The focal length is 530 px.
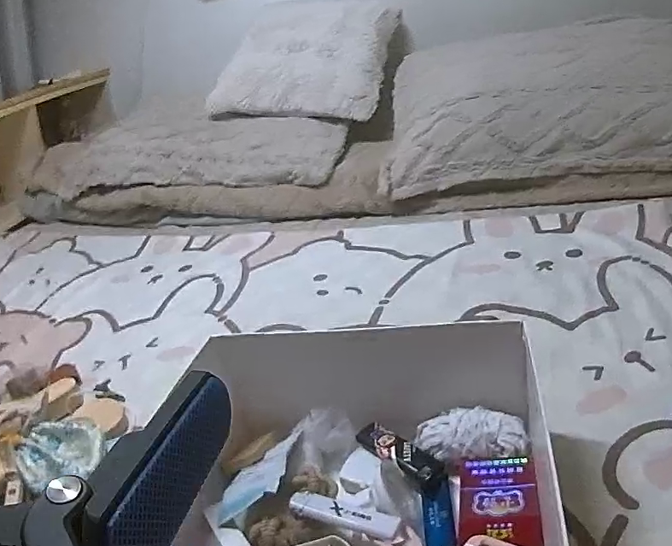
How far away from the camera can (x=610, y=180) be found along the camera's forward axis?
78.2 centimetres

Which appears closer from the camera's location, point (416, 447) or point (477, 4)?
point (416, 447)

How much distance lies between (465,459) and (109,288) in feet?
2.238

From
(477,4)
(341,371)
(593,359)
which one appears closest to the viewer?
(341,371)

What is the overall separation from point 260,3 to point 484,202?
2.776ft

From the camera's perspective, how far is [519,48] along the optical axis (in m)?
0.960

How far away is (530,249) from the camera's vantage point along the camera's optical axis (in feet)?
2.289

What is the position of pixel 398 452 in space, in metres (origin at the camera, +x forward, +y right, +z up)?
(0.393, 0.044, -0.140)

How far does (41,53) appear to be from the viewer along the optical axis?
1499mm

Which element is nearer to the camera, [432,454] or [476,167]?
[432,454]

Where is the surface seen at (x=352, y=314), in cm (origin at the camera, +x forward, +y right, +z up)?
(64.9, 1.9, -5.1)

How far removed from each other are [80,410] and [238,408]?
0.216 m

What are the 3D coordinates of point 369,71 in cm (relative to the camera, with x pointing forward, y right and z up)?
(105.1, 5.9, 42.1)

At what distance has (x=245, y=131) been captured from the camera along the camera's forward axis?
1.077 m

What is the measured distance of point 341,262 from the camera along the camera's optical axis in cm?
77.8

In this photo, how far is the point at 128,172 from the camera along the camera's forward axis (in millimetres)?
1063

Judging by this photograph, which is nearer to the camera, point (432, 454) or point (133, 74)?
point (432, 454)

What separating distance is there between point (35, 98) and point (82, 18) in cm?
40.3

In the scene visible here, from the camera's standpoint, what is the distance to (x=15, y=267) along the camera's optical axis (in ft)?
3.156

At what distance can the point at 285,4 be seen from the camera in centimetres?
121.3

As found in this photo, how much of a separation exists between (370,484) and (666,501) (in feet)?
0.732

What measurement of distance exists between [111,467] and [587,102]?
0.936 meters

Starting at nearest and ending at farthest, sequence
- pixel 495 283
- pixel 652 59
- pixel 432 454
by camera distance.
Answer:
pixel 432 454 < pixel 495 283 < pixel 652 59
